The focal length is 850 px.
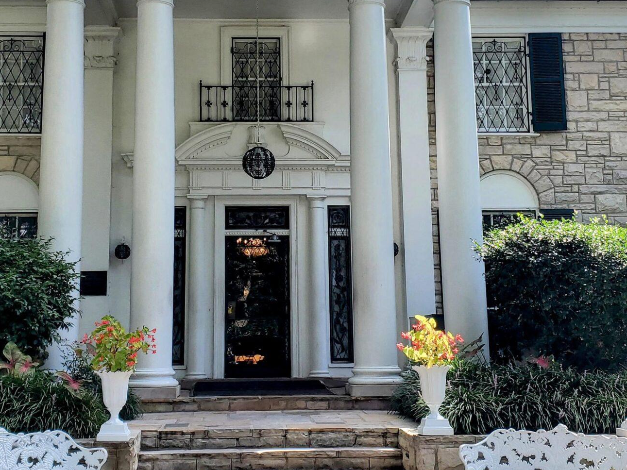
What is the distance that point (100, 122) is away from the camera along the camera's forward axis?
12237mm

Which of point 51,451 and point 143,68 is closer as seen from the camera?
point 51,451

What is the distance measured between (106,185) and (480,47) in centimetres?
602

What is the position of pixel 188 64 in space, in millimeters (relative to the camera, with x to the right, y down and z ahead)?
(-1884, -2558, 12600)

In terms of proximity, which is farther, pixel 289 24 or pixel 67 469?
pixel 289 24

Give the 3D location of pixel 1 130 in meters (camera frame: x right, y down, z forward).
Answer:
(-4.55, -1.52, 12.13)

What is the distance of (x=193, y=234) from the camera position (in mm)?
12281

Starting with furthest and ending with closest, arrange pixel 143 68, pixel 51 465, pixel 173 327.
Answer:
1. pixel 173 327
2. pixel 143 68
3. pixel 51 465

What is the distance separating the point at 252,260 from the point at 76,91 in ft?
12.8

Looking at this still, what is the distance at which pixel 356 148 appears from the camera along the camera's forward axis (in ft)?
32.8

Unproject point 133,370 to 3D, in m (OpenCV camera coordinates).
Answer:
(-1.76, 1.32, 8.37)

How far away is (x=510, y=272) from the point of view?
9989 millimetres

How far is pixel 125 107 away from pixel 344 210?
11.7ft

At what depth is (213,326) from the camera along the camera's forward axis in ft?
40.0

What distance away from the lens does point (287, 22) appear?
1275cm

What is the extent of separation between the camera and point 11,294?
8.61m

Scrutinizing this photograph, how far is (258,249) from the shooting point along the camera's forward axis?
1251 centimetres

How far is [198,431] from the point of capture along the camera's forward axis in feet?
25.8

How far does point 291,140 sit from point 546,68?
4005mm

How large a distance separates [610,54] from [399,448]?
794 cm

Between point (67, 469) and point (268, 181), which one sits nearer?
point (67, 469)

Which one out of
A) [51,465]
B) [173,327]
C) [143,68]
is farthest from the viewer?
[173,327]

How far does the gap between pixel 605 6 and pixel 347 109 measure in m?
4.27
